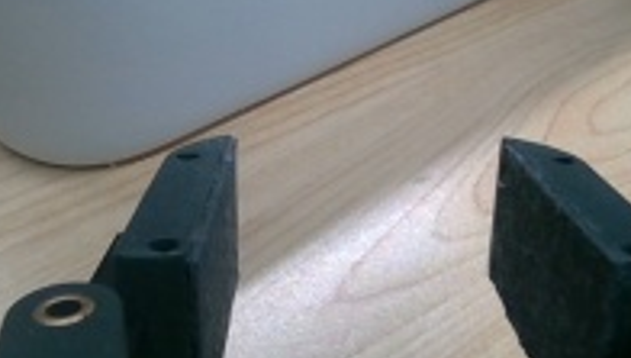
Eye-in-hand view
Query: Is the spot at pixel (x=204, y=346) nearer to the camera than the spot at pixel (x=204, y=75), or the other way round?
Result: spot at pixel (x=204, y=346)
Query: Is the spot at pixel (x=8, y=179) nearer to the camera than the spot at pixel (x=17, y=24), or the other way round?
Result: spot at pixel (x=17, y=24)
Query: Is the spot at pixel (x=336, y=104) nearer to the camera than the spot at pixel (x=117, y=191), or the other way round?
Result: spot at pixel (x=117, y=191)
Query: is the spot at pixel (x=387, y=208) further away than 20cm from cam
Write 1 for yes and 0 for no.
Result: 0
